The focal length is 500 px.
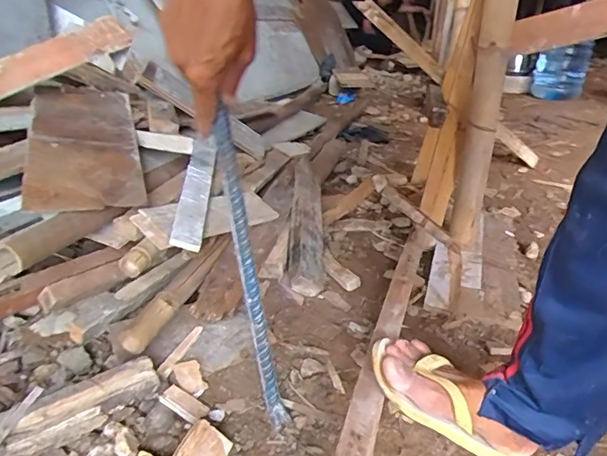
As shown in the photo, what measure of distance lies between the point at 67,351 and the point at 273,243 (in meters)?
0.418

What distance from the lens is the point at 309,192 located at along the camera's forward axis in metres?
1.144

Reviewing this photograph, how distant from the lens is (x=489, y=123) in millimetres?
989

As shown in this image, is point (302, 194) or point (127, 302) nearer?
point (127, 302)

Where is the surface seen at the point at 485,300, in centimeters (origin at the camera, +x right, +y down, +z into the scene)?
(34.3, 13.6, 94.3)

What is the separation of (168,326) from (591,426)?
23.07 inches

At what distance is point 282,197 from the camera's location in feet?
3.757

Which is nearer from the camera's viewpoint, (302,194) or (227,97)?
(227,97)

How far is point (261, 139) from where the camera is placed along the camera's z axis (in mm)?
1413

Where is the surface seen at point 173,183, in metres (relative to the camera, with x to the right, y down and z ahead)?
(-0.267, -0.091, 1.029)

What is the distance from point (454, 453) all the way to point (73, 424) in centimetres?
49.1

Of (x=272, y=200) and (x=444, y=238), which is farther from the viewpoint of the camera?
(x=272, y=200)

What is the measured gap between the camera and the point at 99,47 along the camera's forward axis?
103.8cm

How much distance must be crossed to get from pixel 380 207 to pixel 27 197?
84.5cm

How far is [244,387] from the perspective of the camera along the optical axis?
73.7 centimetres

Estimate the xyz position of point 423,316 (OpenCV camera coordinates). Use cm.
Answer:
(21.6, 15.9, 90.2)

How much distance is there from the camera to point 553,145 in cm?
185.5

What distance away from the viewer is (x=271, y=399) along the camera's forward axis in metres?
0.668

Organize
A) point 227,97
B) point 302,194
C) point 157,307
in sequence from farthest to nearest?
point 302,194, point 157,307, point 227,97

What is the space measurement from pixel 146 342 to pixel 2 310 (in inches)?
10.98

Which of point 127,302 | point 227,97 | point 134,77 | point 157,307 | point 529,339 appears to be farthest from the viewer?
point 134,77

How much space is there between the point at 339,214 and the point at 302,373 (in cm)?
42.4

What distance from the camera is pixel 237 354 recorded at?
0.780 meters
